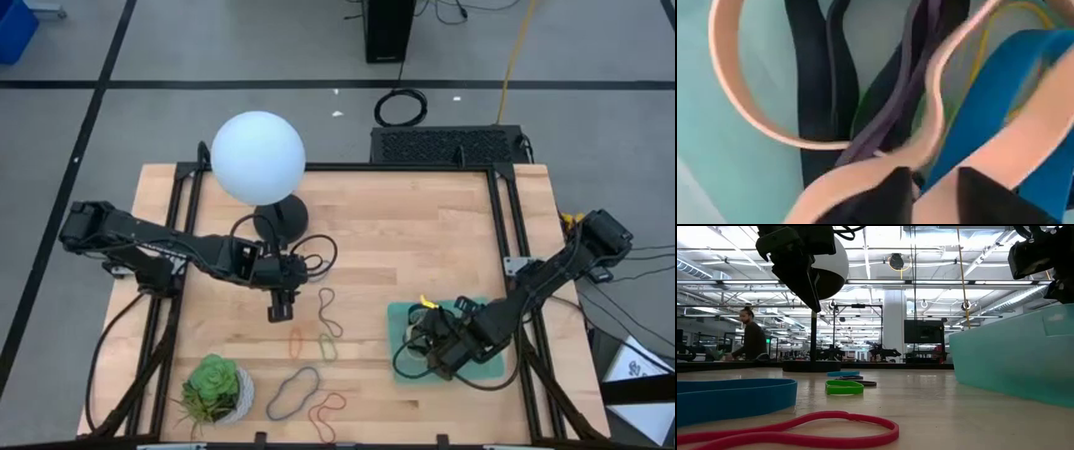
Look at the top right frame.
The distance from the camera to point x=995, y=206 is 8 centimetres.
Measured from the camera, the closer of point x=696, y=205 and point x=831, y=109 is point x=831, y=109.
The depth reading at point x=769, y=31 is 15 centimetres.
